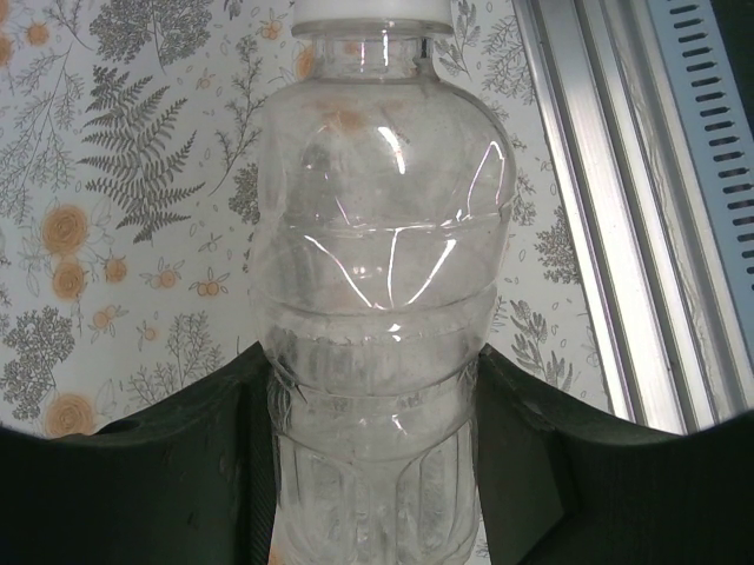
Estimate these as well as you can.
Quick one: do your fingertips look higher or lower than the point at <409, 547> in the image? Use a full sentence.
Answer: The fingertips are higher in the image.
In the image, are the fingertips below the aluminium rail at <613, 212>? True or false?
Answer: True.
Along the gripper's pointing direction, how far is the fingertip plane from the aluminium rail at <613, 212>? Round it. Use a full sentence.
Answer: The axial distance from the jaws to the aluminium rail at <613, 212> is 6 inches.
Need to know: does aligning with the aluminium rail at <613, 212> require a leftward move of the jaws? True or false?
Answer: false
